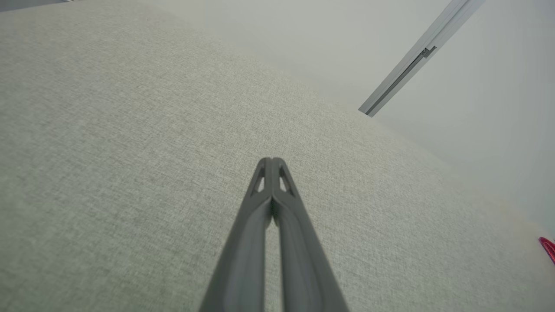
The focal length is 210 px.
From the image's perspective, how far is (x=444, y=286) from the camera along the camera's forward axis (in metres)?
0.191

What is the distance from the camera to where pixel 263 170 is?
0.317ft

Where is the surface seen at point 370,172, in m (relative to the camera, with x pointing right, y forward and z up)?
(0.113, 0.259, -0.028)

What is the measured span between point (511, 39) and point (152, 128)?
2.708ft

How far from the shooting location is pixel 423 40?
55.8 centimetres

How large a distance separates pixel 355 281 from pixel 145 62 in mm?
296

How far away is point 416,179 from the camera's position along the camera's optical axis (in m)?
0.295

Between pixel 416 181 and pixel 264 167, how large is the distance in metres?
0.280

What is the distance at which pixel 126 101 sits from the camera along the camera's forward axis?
0.183 meters

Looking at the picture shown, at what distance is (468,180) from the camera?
1.221ft

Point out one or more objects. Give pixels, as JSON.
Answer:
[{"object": "garment", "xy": [549, 248]}]

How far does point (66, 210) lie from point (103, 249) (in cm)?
3.3

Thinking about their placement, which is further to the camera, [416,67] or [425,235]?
[416,67]

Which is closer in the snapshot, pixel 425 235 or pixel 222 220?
pixel 222 220

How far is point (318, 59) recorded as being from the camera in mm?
640

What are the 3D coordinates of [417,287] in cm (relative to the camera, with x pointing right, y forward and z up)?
(12.2, 18.0, -12.1)

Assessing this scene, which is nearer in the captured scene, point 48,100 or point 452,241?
point 48,100

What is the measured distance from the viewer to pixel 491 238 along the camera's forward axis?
277mm
